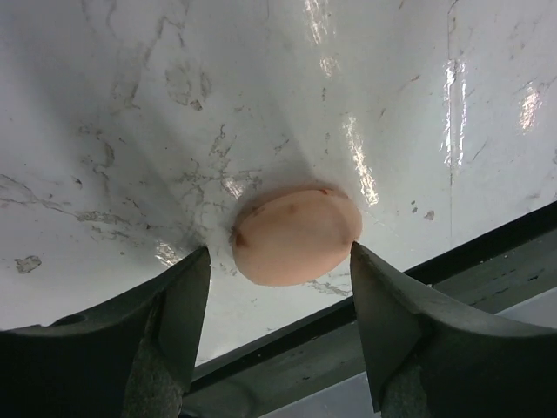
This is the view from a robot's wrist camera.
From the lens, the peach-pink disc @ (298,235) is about 14.0 cm away.
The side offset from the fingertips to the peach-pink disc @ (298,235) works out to 0.8 cm to the right.
